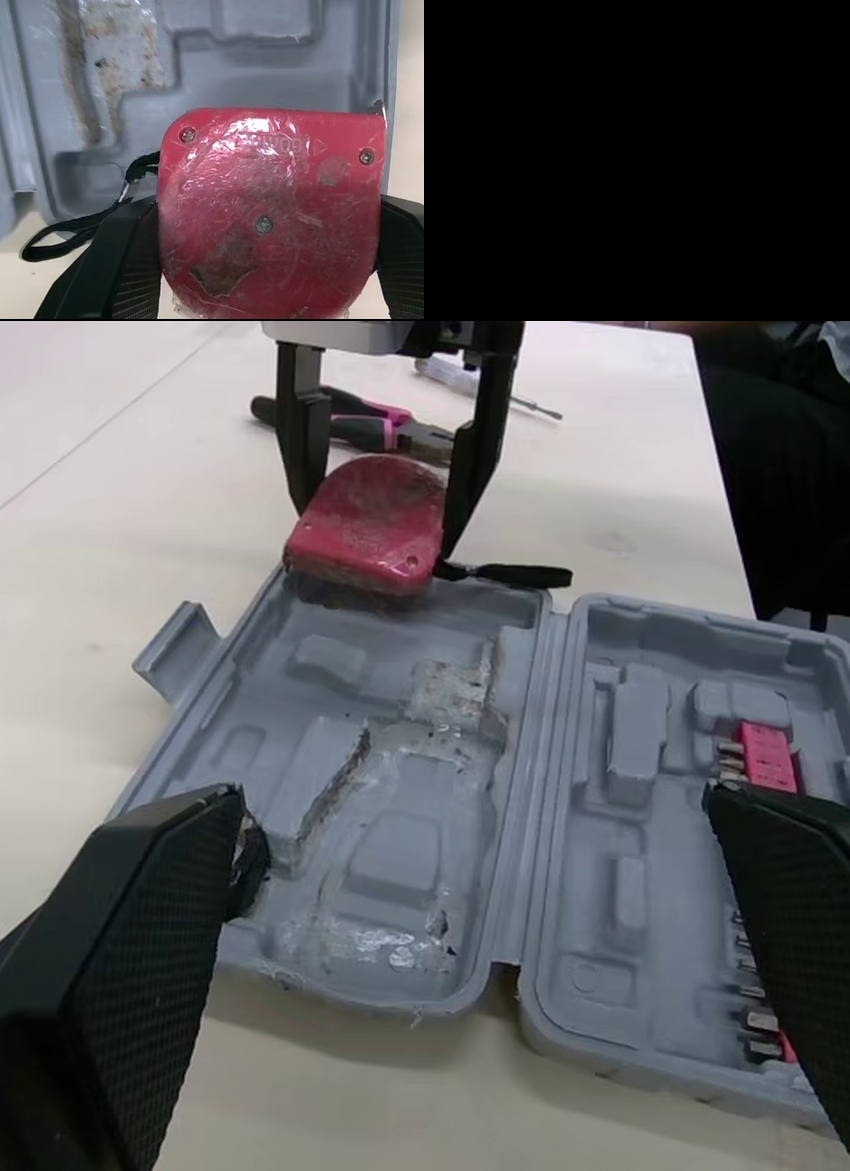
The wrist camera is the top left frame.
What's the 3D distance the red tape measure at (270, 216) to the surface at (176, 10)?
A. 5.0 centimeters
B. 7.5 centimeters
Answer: B
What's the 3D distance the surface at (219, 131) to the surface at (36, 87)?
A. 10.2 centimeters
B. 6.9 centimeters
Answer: B
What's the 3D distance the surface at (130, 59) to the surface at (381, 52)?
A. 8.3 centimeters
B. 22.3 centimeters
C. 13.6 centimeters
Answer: A
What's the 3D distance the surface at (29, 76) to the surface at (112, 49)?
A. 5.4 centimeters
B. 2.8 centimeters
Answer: B
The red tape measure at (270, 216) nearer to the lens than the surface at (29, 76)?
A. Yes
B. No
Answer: A
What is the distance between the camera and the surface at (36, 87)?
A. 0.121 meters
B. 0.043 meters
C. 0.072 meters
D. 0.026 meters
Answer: A
